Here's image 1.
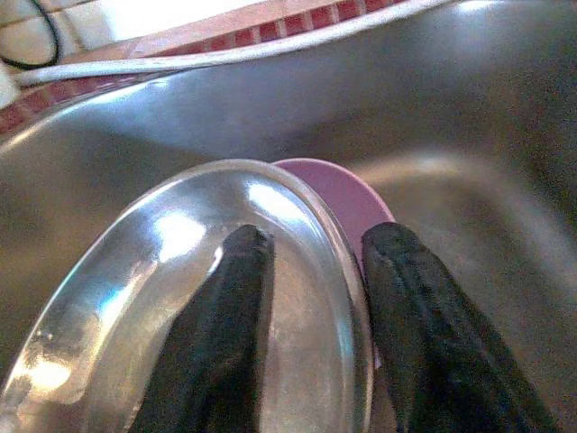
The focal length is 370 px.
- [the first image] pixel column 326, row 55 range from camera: 10 inches
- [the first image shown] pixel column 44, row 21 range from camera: 12 inches
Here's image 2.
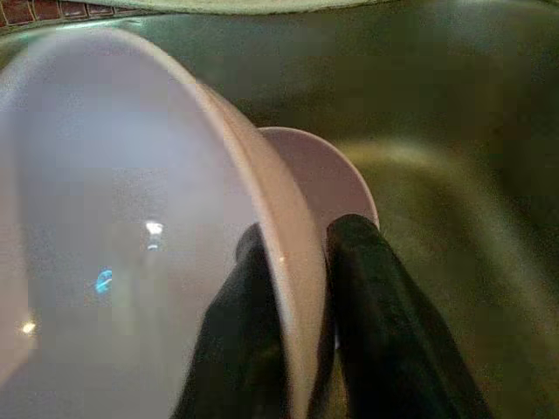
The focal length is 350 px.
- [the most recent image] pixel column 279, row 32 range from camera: 10 inches
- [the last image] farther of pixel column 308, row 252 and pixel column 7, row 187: pixel column 7, row 187
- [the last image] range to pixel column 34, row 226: 6 inches
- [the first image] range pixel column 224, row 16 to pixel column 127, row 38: 4 inches
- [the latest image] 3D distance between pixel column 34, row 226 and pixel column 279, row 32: 7 inches
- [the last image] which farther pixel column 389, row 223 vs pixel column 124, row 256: pixel column 389, row 223
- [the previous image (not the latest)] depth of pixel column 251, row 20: 11 inches
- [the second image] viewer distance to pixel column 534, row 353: 9 inches
